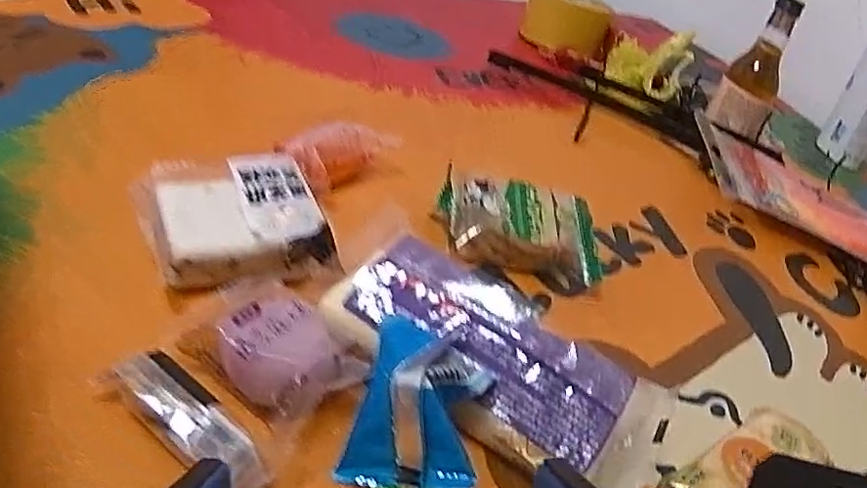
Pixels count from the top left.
[request] Which would a vertical shutter slit moving right-to-left across the frame expose first, the green wafer packet near <520, 217> or the brown bottle near <759, 66>?
[reply] the brown bottle
[request] Dragging the mouse pointer from the brown bottle near <759, 66> to the long purple packet near <491, 349> in this image, which way would it move, right or left?
[reply] left
[request] If you number the objects in this photo along a horizontal line so that the tape roll gets a smaller number than the white cake packet near <237, 222>, do you start counting from the left or right?
[reply] right
[request] If someone behind the camera can't find the orange snack near <334, 149>, should I say check to the left or right of the tape roll?
[reply] left
[request] Which sits closer to the frame's right border: the long purple packet near <491, 349> or the round purple snack near <271, 344>?
[reply] the long purple packet
[request] A rangefinder aimed at the brown bottle near <759, 66> accidentally measured the white cake packet near <237, 222> instead. Is the resulting reading for the brown bottle near <759, 66> too high or too low?
[reply] too low
